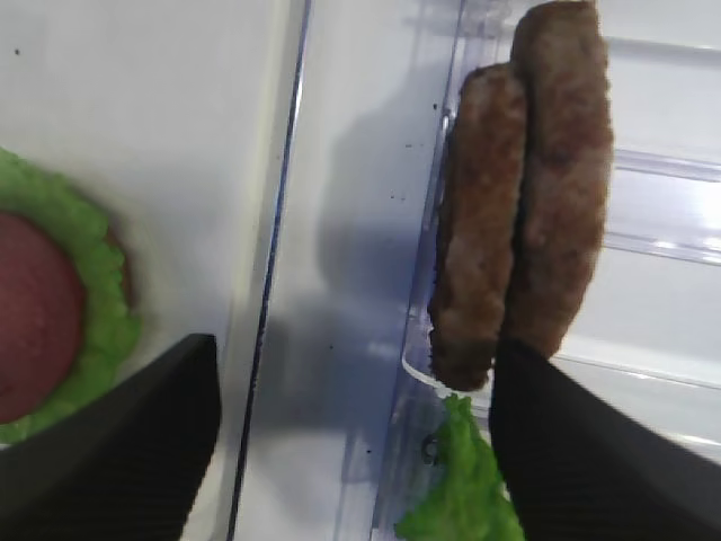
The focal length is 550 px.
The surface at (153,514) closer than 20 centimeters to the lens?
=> Yep
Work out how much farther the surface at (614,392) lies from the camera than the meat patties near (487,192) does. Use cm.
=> Approximately 9.2 centimeters
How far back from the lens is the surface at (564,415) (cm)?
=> Approximately 8.7 centimeters
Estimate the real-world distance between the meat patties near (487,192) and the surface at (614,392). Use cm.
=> Approximately 13.1 centimeters
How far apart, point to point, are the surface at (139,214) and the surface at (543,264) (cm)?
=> Approximately 17.1 centimeters
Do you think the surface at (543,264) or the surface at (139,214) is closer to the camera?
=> The surface at (543,264)
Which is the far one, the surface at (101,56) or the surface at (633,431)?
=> The surface at (101,56)
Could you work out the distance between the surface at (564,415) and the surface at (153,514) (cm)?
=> Approximately 6.7 centimeters
